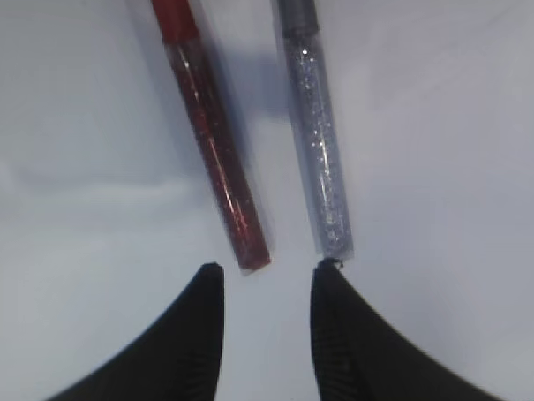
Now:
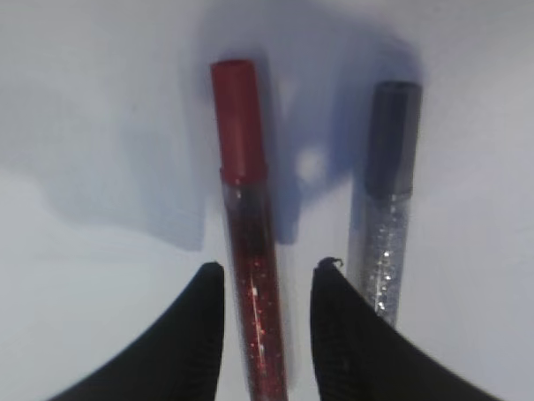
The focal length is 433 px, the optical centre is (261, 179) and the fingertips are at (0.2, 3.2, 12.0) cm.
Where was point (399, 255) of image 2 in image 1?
[327, 103]
